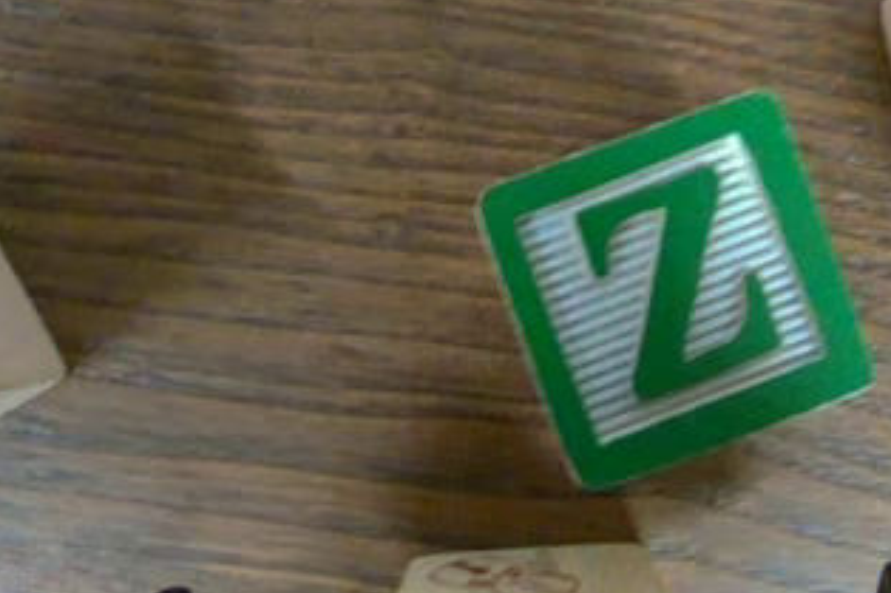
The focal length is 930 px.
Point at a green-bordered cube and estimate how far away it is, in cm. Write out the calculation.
Position in the image: (688, 324)
Edge pixels: (620, 139), (729, 440)
Span in the image = √((729 − 620)² + (440 − 139)²) = 320 px
Real span ≈ 3.0 cm
Distance from the camera = focal length × real span / span in the image = 930 × 3.0 / 320 = 8.7 cm
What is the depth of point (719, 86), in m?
0.119
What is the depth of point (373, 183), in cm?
12.0
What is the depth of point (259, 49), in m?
0.119
